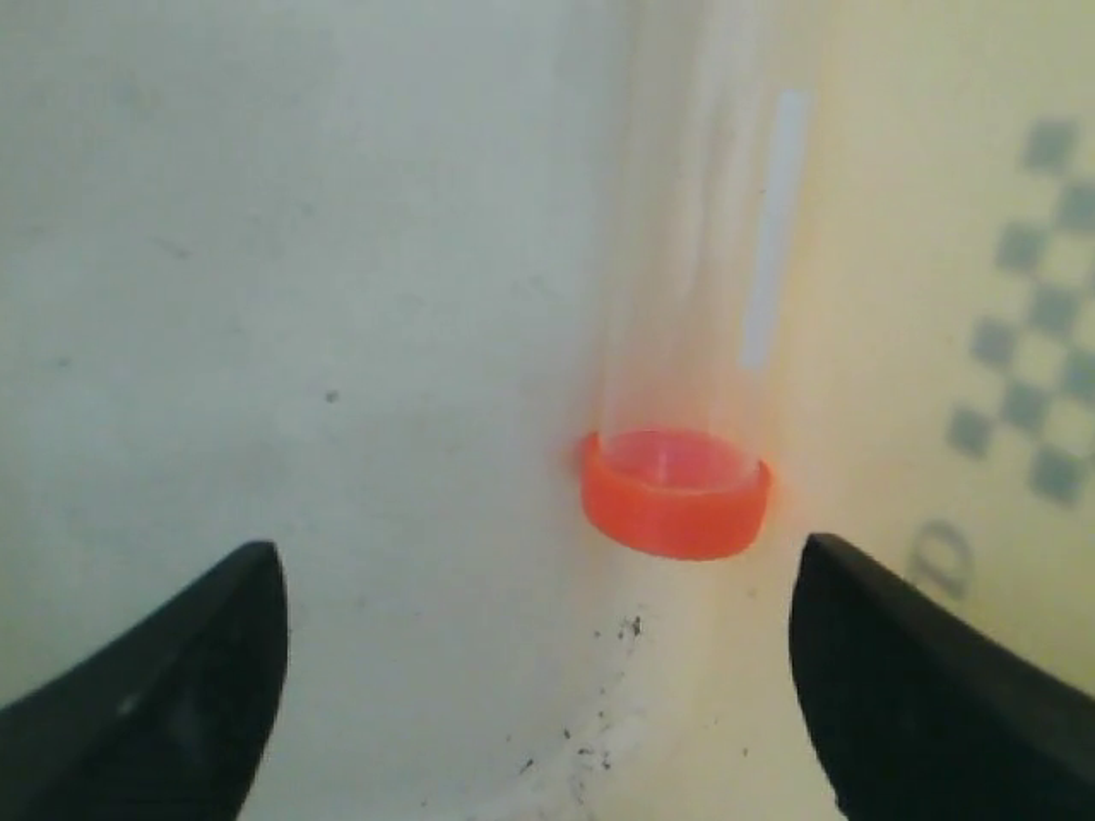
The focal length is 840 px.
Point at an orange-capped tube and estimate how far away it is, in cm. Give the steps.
Pixel: (712, 158)
Opposite edges: (608, 265), (780, 282)
Size in pixels = √((780 − 608)² + (282 − 265)²) = 173 px
Physical size ≈ 3.2 cm
Distance = focal length × physical size / size in pixels = 840 × 3.2 / 173 = 15.5 cm
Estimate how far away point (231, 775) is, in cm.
9.1
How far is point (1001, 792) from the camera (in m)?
0.064
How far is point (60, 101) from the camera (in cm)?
12.0
